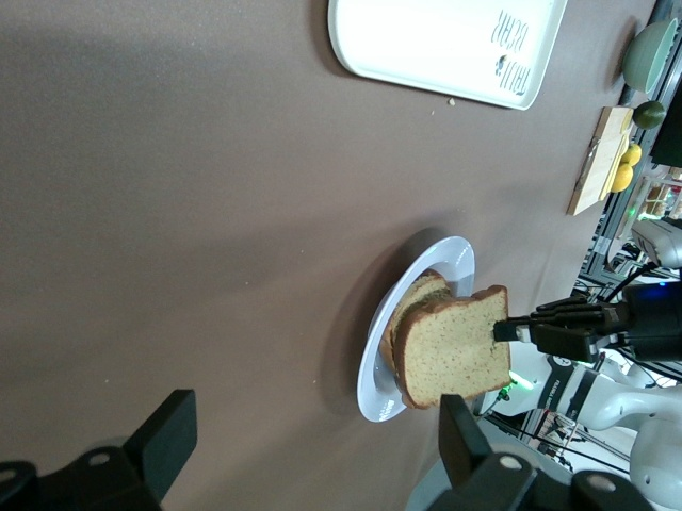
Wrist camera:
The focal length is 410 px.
[request] I want to know how far the plate @ [449, 256] is from the camera. Round it.
[reply] 44cm.
[request] I want to know how far the bread @ [445, 350] is from the camera. Round it.
[reply] 46cm.
[request] In the tool frame, what's the up-or-down component of the offset to the plate @ [449, 256] from the tool axis? Round it.
[reply] Up 4cm.
[request] Determine if the plate @ [449, 256] is positioned left of the end effector.
[reply] No.
[request] Right or left: which way to slide the gripper toward the bread @ [445, 350]?
[reply] Right.
